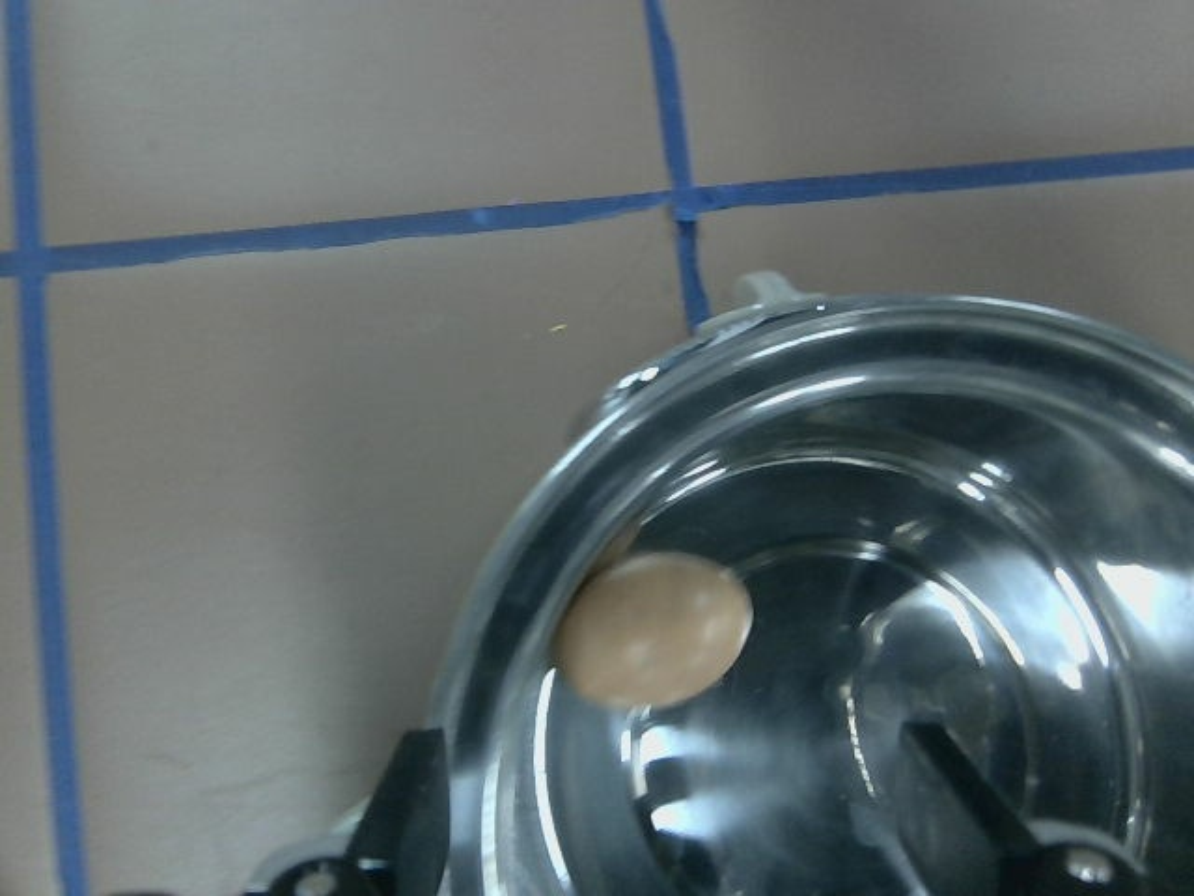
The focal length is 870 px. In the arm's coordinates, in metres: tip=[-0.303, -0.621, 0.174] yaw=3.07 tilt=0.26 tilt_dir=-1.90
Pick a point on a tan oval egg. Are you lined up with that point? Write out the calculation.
Tan oval egg: at (657, 626)
Going straight down, the gripper lands at: (634, 706)
Offset right in the picture ~ 0.005 m
Offset up in the picture ~ 0.021 m
Picture right, in the arm's axes = (cos(yaw), sin(yaw)) = (cos(3.07), sin(3.07)) = (-0.997, 0.072)
Picture up, in the arm's axes = (-sin(yaw), cos(yaw)) = (-0.072, -0.997)
Move = offset right * picture right + offset up * picture up = 0.005 * (-0.997, 0.072) + 0.021 * (-0.072, -0.997) = (-0.006, -0.021) m
Target = tip + move = (-0.303, -0.621) + (-0.006, -0.021) = (-0.309, -0.642) m
Length of the move = sqrt((-0.006)**2 + (-0.021)**2) = 0.022 m
Lined up (within 0.02 m)? 0.022 >= 0.02, so no
